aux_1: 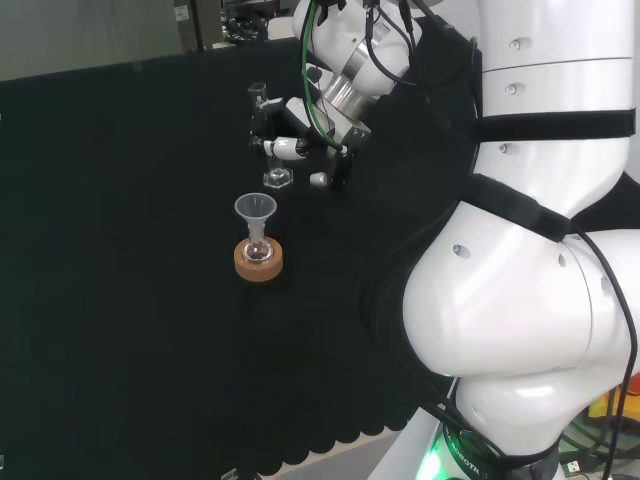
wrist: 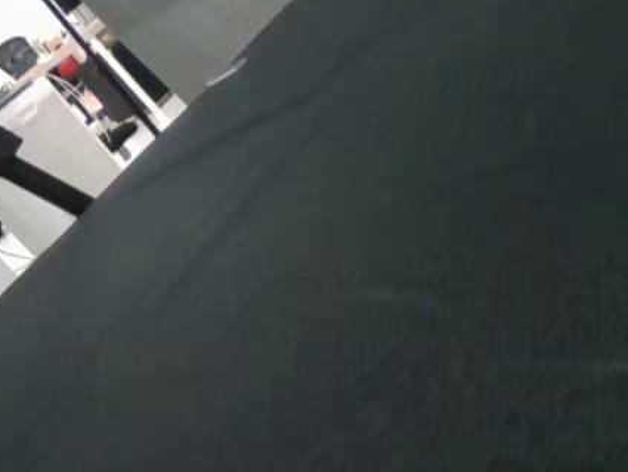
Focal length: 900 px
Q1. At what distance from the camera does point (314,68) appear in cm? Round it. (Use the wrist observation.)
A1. Depth: 56 centimetres.

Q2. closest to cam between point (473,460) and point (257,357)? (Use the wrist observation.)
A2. The nearer one is point (473,460).

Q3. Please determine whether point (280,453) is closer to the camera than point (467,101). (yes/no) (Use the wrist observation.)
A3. yes

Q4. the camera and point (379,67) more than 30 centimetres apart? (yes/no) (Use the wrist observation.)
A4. yes

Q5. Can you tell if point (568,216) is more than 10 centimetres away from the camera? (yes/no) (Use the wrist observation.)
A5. yes

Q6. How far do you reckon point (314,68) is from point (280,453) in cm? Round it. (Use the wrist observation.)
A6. They're about 37 centimetres apart.

